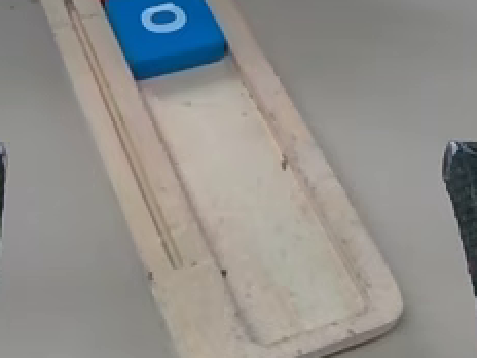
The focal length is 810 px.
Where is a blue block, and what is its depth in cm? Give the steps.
Location: (165, 25)
Edges: (118, 40), (211, 14)
Size in pixels = sqrt((211 - 118)^2 + (40 - 14)^2) = 97 px
Actual size ≈ 3.2 cm
Depth = focal length * actual size / size in pixels = 810 * 3.2 / 97 = 26.7 cm
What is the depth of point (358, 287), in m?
0.212
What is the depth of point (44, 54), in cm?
26.4
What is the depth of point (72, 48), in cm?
26.5
